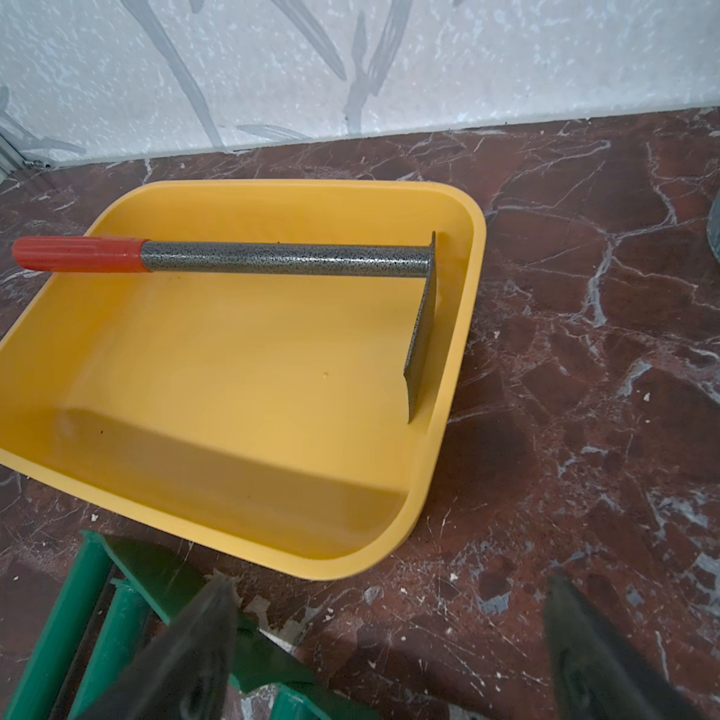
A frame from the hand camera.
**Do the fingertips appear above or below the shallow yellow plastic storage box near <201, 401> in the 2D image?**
Below

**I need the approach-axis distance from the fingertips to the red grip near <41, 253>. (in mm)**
258 millimetres

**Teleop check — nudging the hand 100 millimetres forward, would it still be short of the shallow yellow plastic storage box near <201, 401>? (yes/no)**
Yes

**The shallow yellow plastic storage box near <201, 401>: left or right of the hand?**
Left

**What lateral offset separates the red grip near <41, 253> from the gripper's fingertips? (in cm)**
27.6 centimetres to the left

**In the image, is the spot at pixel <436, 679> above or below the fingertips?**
Below

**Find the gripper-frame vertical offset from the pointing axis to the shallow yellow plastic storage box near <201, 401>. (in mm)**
87 millimetres down

